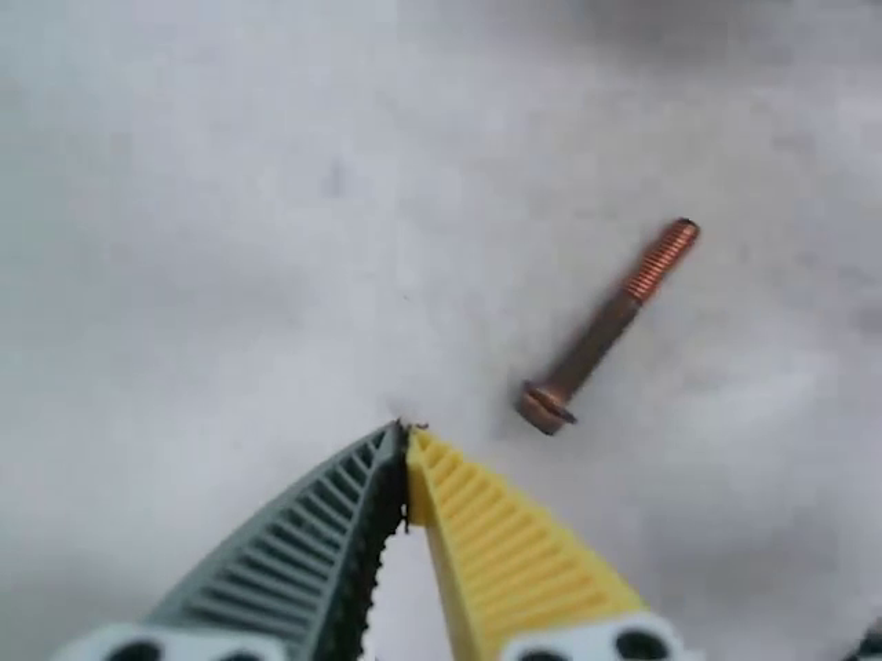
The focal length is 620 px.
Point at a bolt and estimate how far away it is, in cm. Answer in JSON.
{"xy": [607, 327], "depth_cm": 18.7}
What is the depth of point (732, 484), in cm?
20.6
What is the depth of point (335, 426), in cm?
19.6
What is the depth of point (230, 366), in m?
0.19
